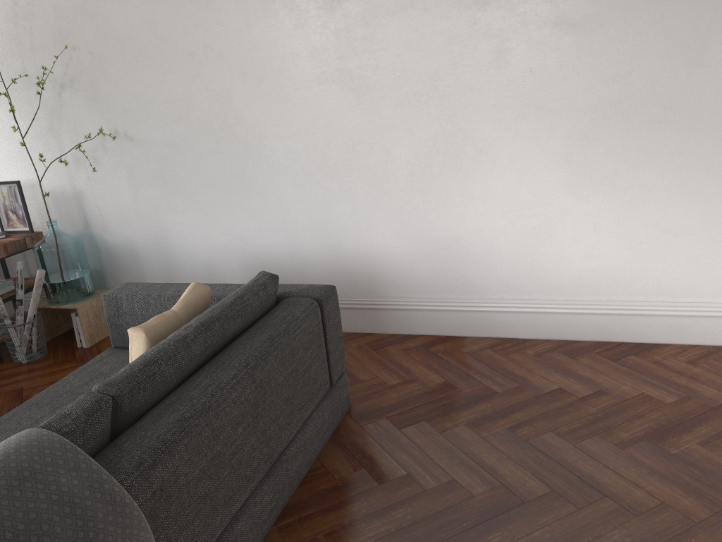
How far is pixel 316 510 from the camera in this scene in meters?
2.41

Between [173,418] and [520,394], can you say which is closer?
[173,418]

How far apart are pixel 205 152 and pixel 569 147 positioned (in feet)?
7.22

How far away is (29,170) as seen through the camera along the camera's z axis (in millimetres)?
4483

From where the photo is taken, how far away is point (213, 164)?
399cm

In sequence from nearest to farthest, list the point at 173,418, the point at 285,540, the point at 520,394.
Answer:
1. the point at 173,418
2. the point at 285,540
3. the point at 520,394

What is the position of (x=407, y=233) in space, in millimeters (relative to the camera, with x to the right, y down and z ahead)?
(280, -306, 3727)

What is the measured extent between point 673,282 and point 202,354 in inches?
99.1

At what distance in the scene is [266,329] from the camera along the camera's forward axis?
2.48 meters

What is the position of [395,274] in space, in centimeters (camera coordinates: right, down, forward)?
(21, -6, 384)

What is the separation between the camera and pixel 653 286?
3383 mm

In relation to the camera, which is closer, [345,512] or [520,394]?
[345,512]

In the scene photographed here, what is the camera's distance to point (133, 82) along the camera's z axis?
3.98 meters

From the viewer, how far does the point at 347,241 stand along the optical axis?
3871 mm

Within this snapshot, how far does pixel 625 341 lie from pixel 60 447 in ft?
9.73

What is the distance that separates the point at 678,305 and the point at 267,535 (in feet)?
8.02

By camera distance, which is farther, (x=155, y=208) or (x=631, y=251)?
(x=155, y=208)

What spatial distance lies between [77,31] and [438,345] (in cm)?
302

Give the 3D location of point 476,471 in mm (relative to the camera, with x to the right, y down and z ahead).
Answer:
(467, 758, 2534)

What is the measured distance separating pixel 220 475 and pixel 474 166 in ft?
7.26

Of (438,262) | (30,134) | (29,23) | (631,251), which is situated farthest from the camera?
(30,134)

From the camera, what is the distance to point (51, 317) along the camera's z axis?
449cm

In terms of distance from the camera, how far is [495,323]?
3728mm
